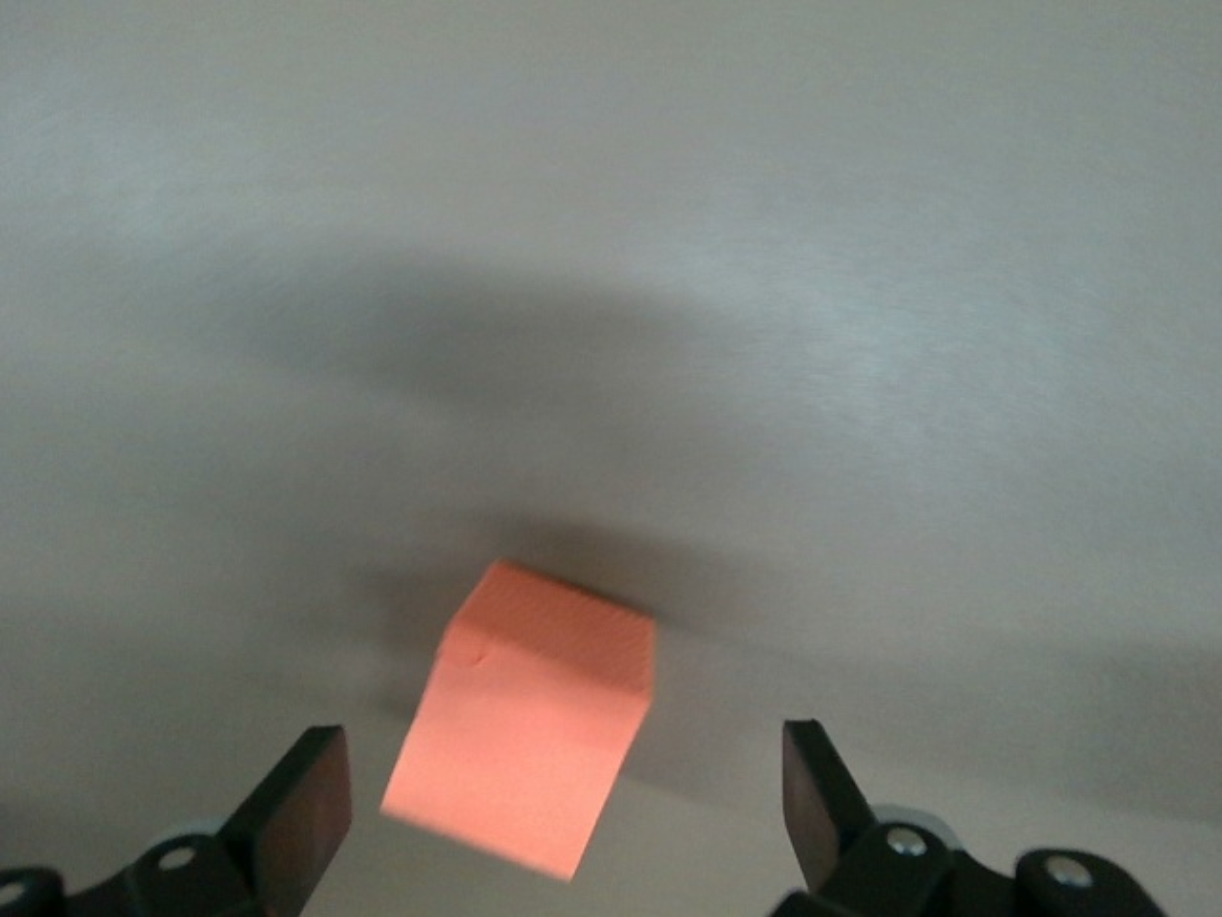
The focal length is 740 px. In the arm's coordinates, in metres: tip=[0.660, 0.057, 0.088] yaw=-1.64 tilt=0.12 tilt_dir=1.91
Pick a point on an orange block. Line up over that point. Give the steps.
Orange block: at (541, 682)
Where the gripper would land: (594, 641)
Gap right in the picture: about -0.013 m
Gap up in the picture: about -0.006 m
Picture right, in the arm's axes = (cos(yaw), sin(yaw)) = (cos(-1.64), sin(-1.64)) = (-0.069, -0.998)
Picture up, in the arm's axes = (-sin(yaw), cos(yaw)) = (0.998, -0.069)
Move = gap right * picture right + gap up * picture up = -0.013 * (-0.069, -0.998) + (-0.006) * (0.998, -0.069) = (-0.005, 0.013) m
New position = tip + move = (0.660, 0.057) + (-0.005, 0.013) = (0.655, 0.070) m
Distance to move = sqrt((-0.005)^2 + 0.013^2) = 0.014 m
Lined up already (within 0.02 m)? 0.014 < 0.02, so yes
